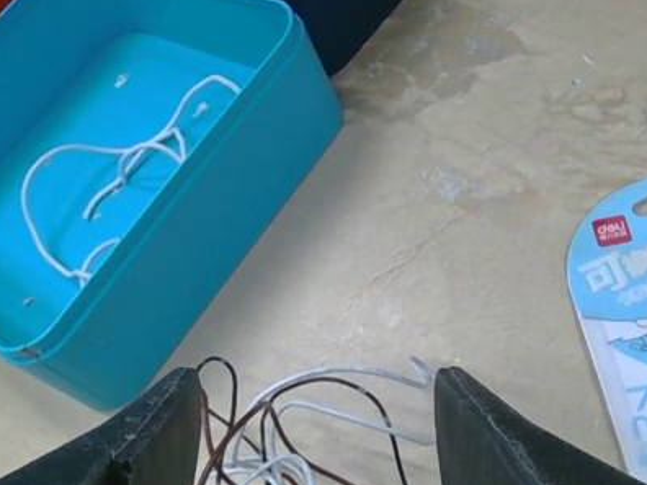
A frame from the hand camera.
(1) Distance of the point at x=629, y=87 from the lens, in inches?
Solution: around 11.6 inches
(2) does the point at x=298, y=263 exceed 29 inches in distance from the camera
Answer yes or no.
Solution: no
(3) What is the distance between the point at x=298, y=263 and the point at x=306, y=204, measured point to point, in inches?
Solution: around 1.2 inches
